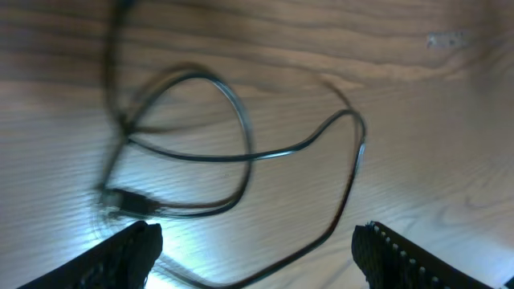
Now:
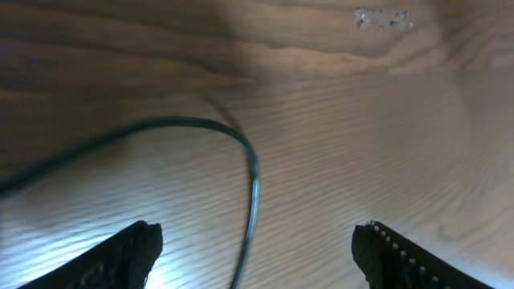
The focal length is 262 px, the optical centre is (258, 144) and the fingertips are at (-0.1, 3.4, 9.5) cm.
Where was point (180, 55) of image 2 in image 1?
[331, 71]
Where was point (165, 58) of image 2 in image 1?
[324, 72]
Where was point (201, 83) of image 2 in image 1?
[338, 87]
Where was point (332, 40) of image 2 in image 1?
[411, 57]
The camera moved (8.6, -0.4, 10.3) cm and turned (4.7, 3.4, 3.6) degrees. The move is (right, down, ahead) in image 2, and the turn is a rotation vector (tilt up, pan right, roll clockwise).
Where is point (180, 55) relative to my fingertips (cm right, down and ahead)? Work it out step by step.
Match in image 1: (331, 71)
Lens distortion: small
Corrected for the turn = (331, 71) rotated by (-4.7, -3.4, -3.6) degrees = (309, 91)
Shift in x = 309 - 180 = 129 px
Pixels from centre = 309 - 258 = 51 px
Depth = (focal length · move right - pixels from centre · move ahead) / shift = (262 · 8.6 - 51 · 10.3) / 129 = (2253.2 - 525.3) / 129 = 1727.9 / 129 = 13.4 cm
Right of the camera = (x - centre x) · depth / focal length = (180 - 258) · 13.4 / 262 = -4.0 cm
Down from the camera = (y - centre y) · depth / focal length = (55 - 144) · 13.4 / 262 = -4.6 cm
From the fingertips = (right, down, depth) - fingertips = (-4.0, -4.6, 13.4) - (-0.1, 3.4, 9.5) = (-3.9, -8.0, 3.9) cm
Between the fingers? no
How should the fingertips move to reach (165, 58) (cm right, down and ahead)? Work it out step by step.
Match in image 1: (324, 72)
Lens distortion: small
Corrected for the turn = (324, 72) rotated by (-4.7, -3.4, -3.6) degrees = (303, 92)
Shift in x = 303 - 165 = 138 px
Pixels from centre = 303 - 258 = 45 px
Depth = (focal length · move right - pixels from centre · move ahead) / shift = (262 · 8.6 - 45 · 10.3) / 138 = (2253.2 - 463.5) / 138 = 1789.7 / 138 = 13.0 cm
Right of the camera = (x - centre x) · depth / focal length = (165 - 258) · 13.0 / 262 = -4.6 cm
Down from the camera = (y - centre y) · depth / focal length = (58 - 144) · 13.0 / 262 = -4.3 cm
From the fingertips = (right, down, depth) - fingertips = (-4.6, -4.3, 13.0) - (-0.1, 3.4, 9.5) = (-4.5, -7.7, 3.5) cm
Between the fingers? no
